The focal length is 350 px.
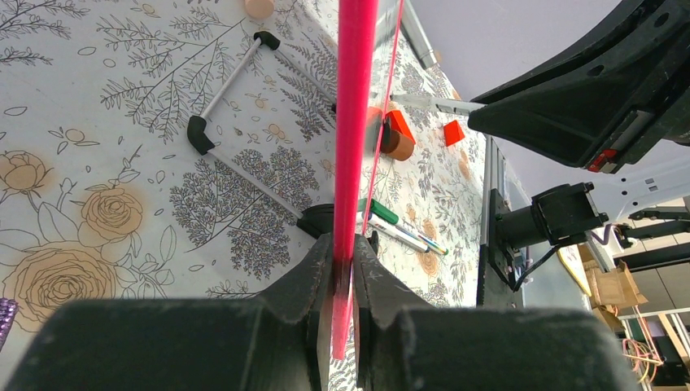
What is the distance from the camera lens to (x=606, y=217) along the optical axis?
0.48m

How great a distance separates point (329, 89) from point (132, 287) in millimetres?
271

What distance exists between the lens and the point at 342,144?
3.15 inches

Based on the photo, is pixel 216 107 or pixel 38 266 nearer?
pixel 38 266

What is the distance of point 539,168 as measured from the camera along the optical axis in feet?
2.77

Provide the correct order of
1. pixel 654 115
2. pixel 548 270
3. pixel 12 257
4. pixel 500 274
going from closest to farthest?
1. pixel 12 257
2. pixel 654 115
3. pixel 500 274
4. pixel 548 270

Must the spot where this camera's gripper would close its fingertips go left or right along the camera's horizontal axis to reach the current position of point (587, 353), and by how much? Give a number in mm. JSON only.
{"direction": "right", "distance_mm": 24}

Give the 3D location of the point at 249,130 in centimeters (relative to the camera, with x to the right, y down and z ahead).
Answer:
(-7.4, -5.2, 26.5)

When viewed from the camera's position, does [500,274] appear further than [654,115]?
Yes

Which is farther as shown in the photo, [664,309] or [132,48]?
[664,309]

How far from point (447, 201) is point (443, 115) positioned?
205 mm

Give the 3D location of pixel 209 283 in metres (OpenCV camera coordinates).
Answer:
(-0.078, 0.048, 0.199)

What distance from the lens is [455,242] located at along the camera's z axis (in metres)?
0.46

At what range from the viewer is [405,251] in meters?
0.36

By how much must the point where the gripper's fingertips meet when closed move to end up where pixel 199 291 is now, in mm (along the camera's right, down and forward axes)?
(-79, 32, 44)

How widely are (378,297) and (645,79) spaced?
20.7cm

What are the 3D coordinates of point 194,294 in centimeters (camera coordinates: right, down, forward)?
(-8.3, 5.2, 19.1)

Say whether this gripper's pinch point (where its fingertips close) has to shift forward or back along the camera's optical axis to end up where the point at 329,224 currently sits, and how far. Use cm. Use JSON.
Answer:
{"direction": "forward", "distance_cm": 12.8}

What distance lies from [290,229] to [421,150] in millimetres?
292

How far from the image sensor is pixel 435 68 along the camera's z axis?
706mm

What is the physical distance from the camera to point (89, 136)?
0.18 metres

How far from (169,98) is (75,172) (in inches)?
3.03

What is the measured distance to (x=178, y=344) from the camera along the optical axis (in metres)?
0.03

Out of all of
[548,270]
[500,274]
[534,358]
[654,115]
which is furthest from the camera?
[548,270]

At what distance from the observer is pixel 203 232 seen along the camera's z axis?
0.21 m

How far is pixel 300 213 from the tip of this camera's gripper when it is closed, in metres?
0.13
